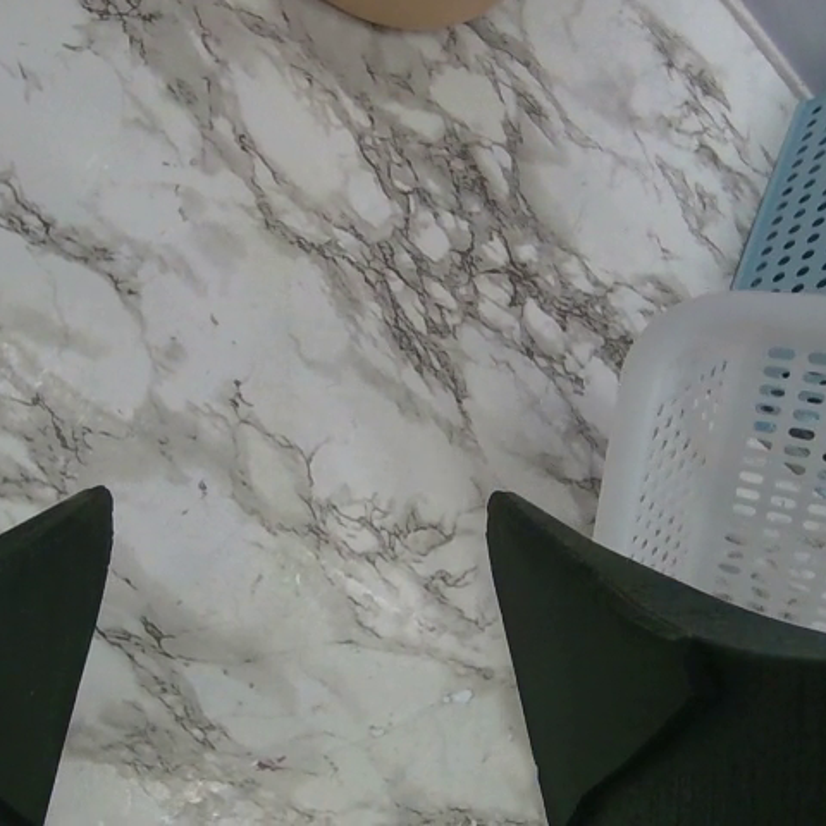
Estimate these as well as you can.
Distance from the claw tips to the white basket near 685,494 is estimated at 9 in.
